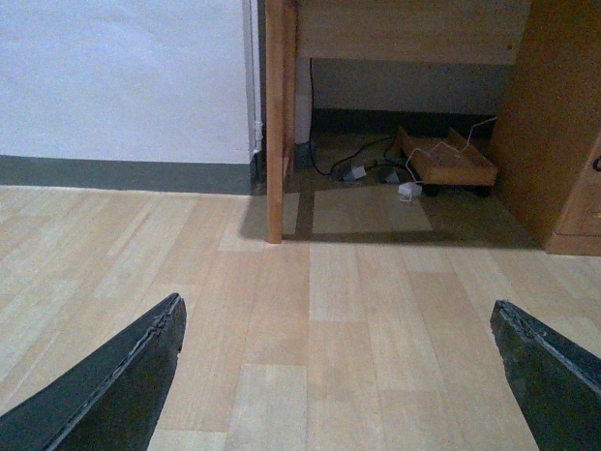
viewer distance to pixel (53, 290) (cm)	87
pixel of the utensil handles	Utensil handles not visible
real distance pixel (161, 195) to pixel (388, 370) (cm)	95
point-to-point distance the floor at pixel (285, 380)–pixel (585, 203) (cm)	84
